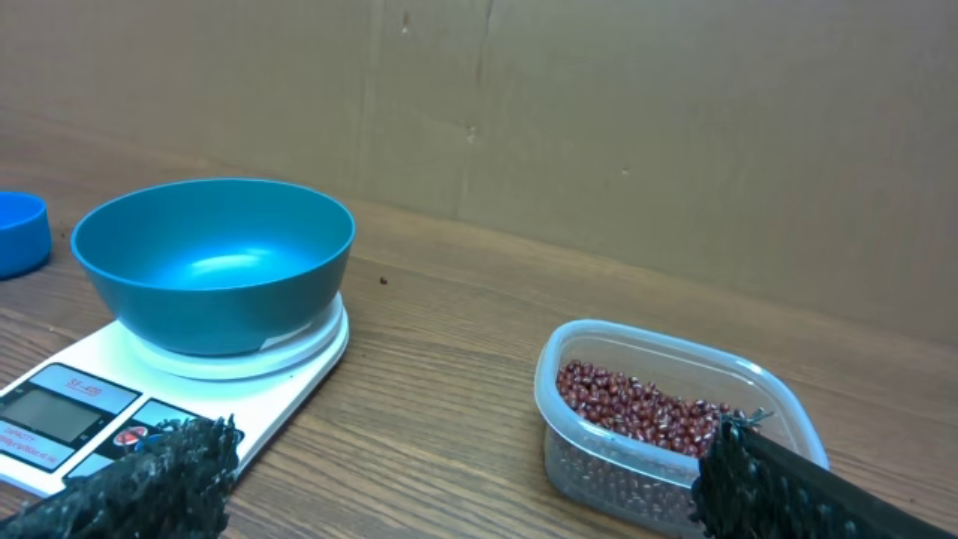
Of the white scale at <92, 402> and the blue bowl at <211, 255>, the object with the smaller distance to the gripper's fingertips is the white scale.
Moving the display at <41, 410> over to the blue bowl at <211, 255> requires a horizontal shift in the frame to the right.
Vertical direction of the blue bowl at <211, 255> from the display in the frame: up
